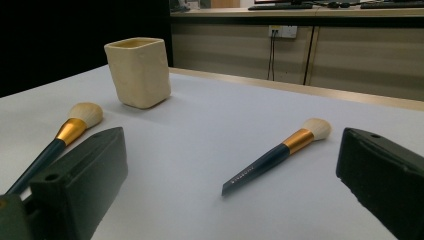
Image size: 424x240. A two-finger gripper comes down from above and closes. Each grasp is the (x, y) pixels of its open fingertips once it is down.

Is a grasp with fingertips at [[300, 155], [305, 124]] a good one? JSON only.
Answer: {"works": false, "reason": "slips"}

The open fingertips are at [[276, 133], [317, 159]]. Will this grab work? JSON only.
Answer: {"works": true}

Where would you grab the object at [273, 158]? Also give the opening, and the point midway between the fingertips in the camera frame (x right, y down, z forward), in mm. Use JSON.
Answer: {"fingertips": [[267, 149], [292, 166]], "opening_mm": 38, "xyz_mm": [79, 44, 254]}

